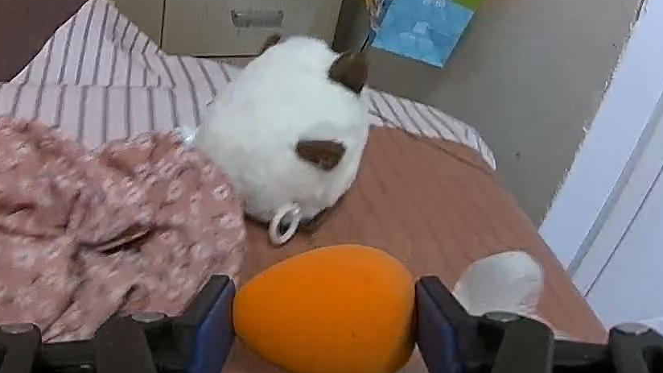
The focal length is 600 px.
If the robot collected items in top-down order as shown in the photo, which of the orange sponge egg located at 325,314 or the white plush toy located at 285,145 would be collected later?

The orange sponge egg.

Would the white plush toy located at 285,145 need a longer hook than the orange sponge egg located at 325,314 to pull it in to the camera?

Yes.

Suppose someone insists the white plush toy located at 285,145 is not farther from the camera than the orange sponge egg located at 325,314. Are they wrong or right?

Wrong.

